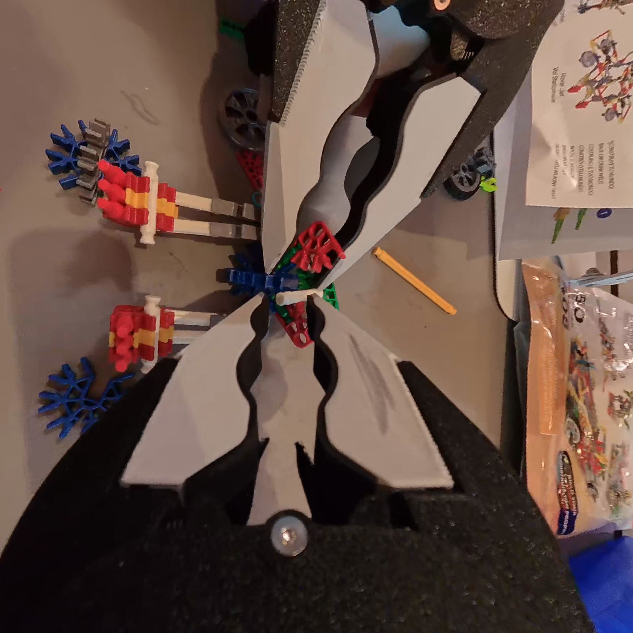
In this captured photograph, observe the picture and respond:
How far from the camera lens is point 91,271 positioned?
145 mm

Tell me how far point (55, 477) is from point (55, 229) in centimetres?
12.9

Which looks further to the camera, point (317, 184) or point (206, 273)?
point (317, 184)

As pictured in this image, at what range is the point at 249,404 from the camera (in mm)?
78

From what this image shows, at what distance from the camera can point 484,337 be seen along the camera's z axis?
0.282 m

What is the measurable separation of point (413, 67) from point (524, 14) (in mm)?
38

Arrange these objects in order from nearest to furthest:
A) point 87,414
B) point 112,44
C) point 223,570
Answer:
point 223,570
point 87,414
point 112,44

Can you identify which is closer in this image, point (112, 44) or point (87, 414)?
point (87, 414)

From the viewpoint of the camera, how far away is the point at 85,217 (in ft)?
0.479

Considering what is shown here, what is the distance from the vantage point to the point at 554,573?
52 mm

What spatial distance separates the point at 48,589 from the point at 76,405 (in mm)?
115

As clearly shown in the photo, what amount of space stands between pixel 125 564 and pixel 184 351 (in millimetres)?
59

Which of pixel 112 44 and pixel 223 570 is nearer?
pixel 223 570

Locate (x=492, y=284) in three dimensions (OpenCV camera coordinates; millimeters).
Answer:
(151, -26, 295)

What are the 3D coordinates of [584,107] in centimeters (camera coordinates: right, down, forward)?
(13.2, -10.4, 17.7)

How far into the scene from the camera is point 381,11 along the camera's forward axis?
4.48 inches

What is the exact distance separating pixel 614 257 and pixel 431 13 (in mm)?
433

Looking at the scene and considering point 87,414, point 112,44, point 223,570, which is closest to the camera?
point 223,570

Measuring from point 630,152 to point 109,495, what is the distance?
24.2cm

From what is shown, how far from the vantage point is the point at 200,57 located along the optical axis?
0.602 ft

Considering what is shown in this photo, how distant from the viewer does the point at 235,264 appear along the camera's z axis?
0.179 metres

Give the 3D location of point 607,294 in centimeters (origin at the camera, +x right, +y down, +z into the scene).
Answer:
(31.6, -2.1, 38.2)

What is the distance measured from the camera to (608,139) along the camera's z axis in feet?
0.559
